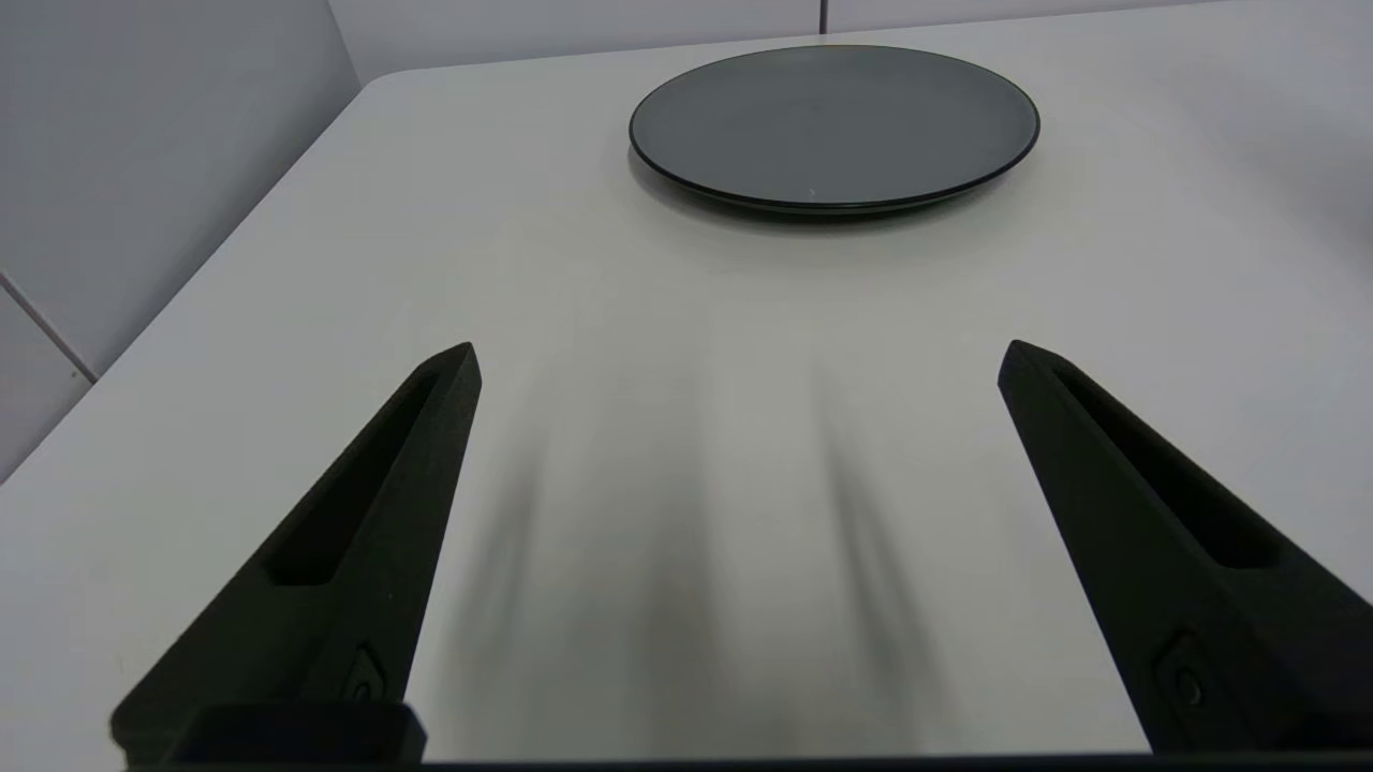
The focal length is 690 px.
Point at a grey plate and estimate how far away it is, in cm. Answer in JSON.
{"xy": [812, 130], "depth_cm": 41.3}
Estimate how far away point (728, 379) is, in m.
0.267
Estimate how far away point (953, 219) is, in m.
0.339
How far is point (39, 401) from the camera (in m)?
0.279
